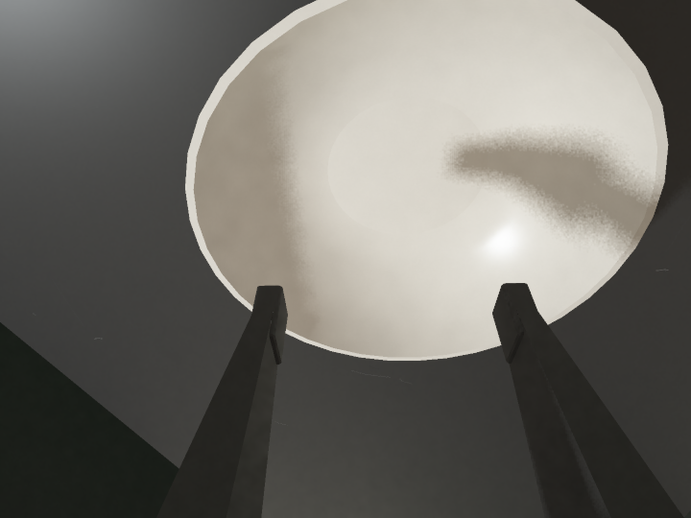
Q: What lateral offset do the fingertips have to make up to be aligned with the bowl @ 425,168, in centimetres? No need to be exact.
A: right 2
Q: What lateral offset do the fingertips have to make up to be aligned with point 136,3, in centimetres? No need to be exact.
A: left 9
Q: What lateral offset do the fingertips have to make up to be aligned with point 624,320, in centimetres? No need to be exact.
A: right 16
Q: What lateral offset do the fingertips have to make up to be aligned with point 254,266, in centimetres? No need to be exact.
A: left 6
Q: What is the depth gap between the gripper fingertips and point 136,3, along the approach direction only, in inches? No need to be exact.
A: 4
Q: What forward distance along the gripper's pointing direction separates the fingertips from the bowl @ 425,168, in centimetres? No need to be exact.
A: 8
